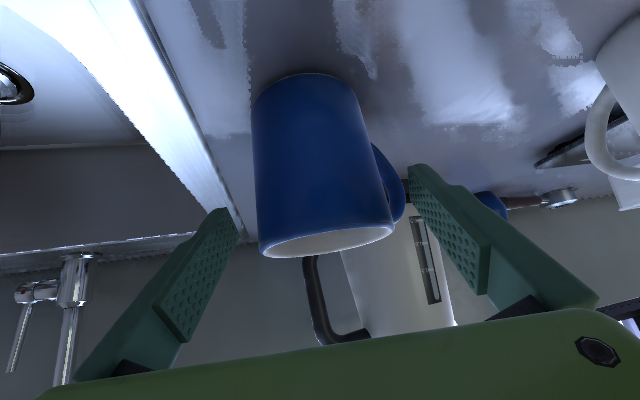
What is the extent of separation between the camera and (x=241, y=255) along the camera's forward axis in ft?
1.783

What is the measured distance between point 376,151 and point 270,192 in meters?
0.101

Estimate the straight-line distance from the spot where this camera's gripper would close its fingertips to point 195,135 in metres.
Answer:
0.104

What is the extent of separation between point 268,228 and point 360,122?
0.268 ft

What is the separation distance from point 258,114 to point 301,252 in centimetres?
9.6

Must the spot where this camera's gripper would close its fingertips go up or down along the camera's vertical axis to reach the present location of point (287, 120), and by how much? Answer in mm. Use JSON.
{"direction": "up", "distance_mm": 45}

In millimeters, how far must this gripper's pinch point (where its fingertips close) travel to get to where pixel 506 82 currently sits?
170

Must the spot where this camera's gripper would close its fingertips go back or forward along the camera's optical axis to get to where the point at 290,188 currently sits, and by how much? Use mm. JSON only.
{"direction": "back", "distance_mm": 25}

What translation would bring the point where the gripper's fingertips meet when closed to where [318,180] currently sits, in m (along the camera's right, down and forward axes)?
(0.001, -0.011, -0.027)

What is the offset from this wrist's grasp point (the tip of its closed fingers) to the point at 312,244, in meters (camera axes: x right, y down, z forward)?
(-0.004, 0.030, 0.037)

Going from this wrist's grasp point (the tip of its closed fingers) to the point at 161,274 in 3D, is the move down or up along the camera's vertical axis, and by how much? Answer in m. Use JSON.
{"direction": "down", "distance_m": 0.028}

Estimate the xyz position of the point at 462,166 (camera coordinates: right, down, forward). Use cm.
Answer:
(19.0, -4.5, 33.3)

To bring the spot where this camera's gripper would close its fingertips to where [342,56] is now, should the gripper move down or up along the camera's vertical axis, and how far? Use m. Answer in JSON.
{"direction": "up", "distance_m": 0.083}

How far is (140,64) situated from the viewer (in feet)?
0.397

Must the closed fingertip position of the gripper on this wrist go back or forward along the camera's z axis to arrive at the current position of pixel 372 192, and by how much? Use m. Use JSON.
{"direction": "back", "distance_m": 0.020}

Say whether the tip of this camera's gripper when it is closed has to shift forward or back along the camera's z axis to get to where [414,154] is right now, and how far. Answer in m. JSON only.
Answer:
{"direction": "forward", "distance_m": 0.128}

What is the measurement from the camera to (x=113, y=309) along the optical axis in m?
0.472

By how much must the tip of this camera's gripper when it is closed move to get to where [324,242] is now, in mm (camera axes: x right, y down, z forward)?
(5, 29, 38)

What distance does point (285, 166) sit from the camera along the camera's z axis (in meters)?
0.125

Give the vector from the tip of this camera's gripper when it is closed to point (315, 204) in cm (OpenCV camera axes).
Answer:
(-0.1, 0.0, -3.1)
